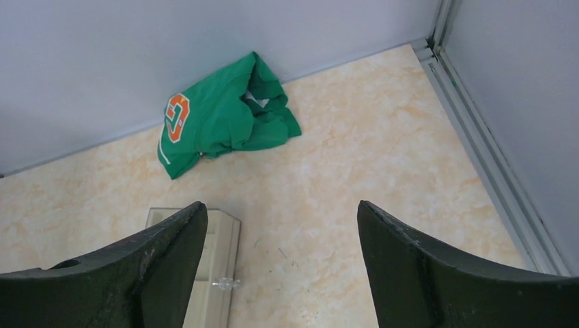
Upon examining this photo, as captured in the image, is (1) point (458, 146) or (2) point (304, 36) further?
(2) point (304, 36)

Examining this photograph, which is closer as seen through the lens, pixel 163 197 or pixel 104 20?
pixel 104 20

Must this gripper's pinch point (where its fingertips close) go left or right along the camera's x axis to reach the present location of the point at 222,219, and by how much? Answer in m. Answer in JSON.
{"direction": "left", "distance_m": 0.111}

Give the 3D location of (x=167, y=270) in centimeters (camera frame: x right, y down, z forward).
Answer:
(-4.1, 3.5, 9.8)

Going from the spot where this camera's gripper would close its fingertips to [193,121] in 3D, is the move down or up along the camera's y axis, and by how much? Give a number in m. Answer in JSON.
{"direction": "up", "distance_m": 0.104}

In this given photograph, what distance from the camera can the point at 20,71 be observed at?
524 mm

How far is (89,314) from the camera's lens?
60 millimetres

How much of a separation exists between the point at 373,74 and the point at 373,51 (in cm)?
5.9

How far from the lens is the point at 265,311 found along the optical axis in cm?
51.4

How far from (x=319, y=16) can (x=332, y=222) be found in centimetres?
38.8

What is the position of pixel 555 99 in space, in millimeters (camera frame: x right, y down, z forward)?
(359, -90, 395)

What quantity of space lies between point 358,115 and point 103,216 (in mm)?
609

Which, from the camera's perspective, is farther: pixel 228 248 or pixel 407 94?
pixel 407 94

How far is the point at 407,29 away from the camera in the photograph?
62.9 centimetres

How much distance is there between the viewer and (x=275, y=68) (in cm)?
65.3

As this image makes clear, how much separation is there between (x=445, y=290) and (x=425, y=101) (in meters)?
0.598

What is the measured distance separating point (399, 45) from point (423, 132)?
0.223 metres

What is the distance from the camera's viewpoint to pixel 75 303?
0.056 meters

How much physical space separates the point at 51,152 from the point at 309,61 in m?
0.691

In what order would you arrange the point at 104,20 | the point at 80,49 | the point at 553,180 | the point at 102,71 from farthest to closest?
the point at 102,71, the point at 80,49, the point at 104,20, the point at 553,180

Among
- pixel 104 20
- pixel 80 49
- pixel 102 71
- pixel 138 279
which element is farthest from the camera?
pixel 102 71

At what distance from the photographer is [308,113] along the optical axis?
64.3 centimetres

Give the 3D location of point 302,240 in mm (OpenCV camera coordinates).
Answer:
(23, 137, 546)

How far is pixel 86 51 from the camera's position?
1.695ft

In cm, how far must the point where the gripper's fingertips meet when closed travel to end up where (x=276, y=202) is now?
43.9

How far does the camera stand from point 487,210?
0.493 metres

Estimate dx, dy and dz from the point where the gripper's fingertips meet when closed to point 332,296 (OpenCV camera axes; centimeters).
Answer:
(7.7, 20.0, 35.0)
